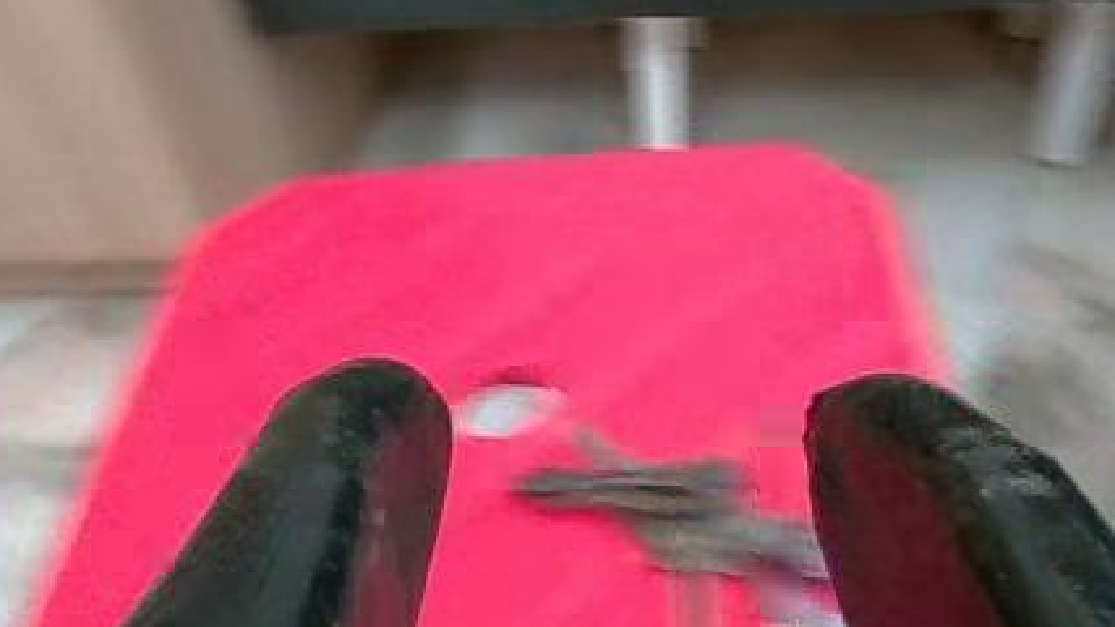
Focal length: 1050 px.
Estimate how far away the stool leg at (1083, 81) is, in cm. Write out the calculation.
Physical size: about 6.8 cm
Endpoints: (1042, 70), (1113, 89)
Size in pixels = sqrt((1113 - 1042)^2 + (89 - 70)^2) = 73 px
Distance = focal length * physical size / size in pixels = 1050 * 6.8 / 73 = 97.8 cm
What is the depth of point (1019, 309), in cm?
93.8
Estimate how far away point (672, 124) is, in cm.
110.8
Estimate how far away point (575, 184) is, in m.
0.401
